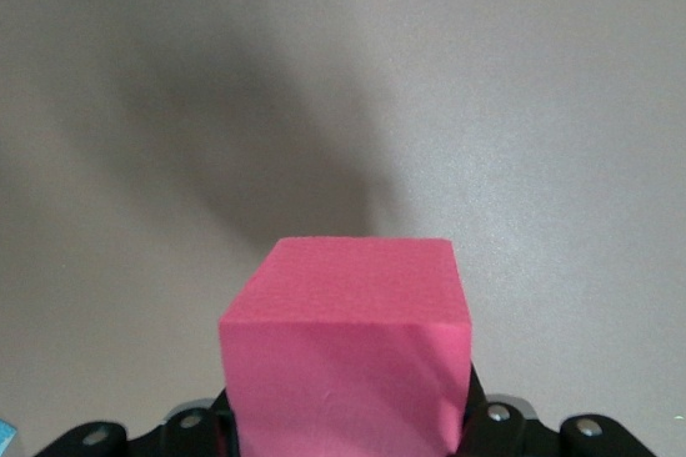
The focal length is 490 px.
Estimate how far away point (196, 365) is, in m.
0.260
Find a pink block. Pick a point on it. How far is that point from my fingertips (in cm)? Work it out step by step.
Where the fingertips would meet: at (359, 365), depth ≈ 16.4 cm
Pink block: at (345, 337), depth ≈ 11.0 cm
Forward = object depth - fingertip depth = 11.0 - 16.4 = -5.4 cm
Right of the fingertips ≈ 0.0 cm
Down from the fingertips ≈ -2.6 cm
Total distance = sqrt(forward^2 + right^2 + down^2) = sqrt((-5.4)^2 + 0.0^2 + (-2.6)^2) = 6.0 cm
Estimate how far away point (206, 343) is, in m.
0.258
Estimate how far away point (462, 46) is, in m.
0.239
